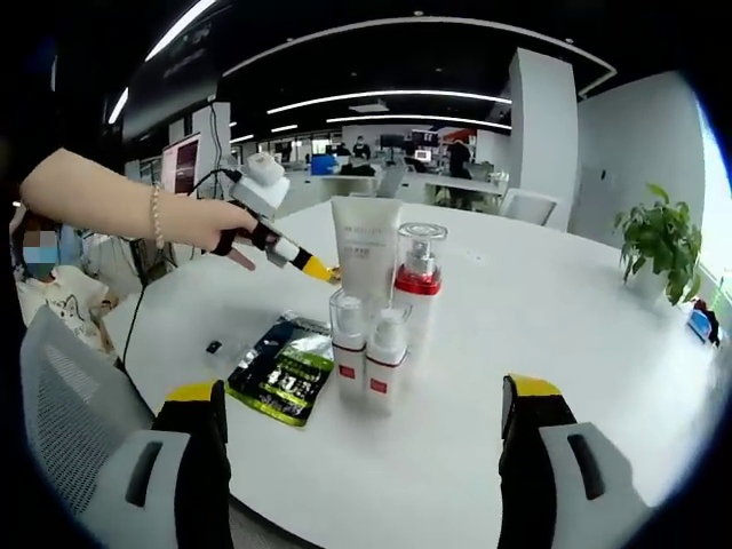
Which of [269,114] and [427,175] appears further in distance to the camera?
[269,114]

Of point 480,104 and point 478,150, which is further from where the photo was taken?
point 478,150

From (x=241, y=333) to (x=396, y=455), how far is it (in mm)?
266

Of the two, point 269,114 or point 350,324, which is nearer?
point 350,324

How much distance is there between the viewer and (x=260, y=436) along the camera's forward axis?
0.597 feet

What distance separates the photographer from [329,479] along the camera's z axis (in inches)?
5.88

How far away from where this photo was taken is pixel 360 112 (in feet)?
15.762

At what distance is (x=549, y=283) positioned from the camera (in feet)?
1.419

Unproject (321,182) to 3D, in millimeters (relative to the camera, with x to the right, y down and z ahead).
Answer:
(-461, -1058, 2589)

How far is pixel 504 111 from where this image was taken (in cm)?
400.9

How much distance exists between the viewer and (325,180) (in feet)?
8.562

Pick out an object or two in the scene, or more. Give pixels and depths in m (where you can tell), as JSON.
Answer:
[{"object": "grey mesh chair", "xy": [68, 413]}, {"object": "round white table", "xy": [549, 343], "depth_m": 0.274}, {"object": "clear pump bottle", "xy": [418, 285]}, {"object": "tall white tube", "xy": [366, 245], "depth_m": 0.203}, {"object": "dark green sachet", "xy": [278, 371], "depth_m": 0.255}, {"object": "small clear packet", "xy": [215, 345]}]

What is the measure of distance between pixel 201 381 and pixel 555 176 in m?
3.151

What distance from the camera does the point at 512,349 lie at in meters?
0.277

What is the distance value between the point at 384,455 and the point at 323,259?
1.449 ft

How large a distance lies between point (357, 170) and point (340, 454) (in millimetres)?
2779

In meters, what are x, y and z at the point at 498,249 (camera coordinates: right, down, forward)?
(0.377, -0.071, 0.599)

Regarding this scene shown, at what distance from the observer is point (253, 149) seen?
4.697 metres
